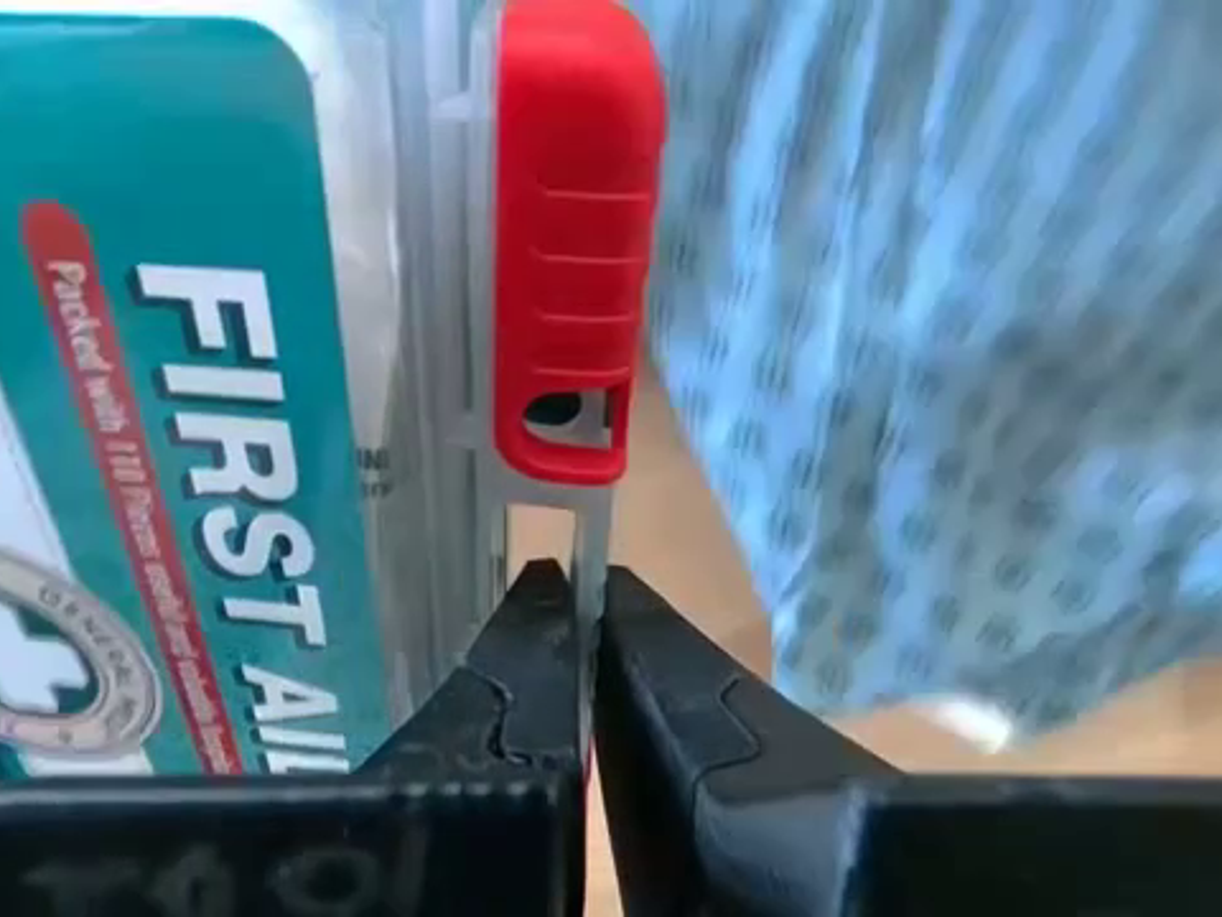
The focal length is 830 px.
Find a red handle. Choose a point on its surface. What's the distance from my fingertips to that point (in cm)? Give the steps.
Where the fingertips would meet: pixel (588, 610), depth ≈ 11.0 cm
Red handle: pixel (576, 77), depth ≈ 6.4 cm
Ahead = object depth − fingertip depth = 6.4 − 11.0 = -4.6 cm
Right of the fingertips ≈ -0.5 cm
Down from the fingertips ≈ -4.9 cm
Total distance = √(ahead² + right² + down²) = √((-4.6)² + (-0.5)² + (-4.9)²) = 6.7 cm
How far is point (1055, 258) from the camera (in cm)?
17.2
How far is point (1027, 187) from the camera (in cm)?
17.1
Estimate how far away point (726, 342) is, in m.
0.185
